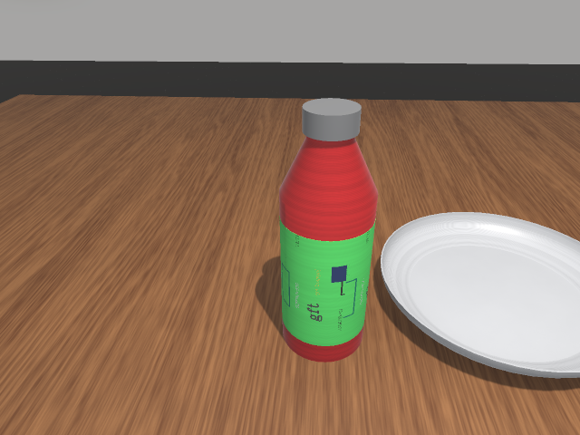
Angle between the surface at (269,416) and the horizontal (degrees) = 0
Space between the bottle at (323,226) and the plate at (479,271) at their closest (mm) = 21
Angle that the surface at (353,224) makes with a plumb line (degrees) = 0
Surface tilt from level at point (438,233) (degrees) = 32
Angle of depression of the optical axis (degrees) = 31
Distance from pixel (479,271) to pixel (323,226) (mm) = 190
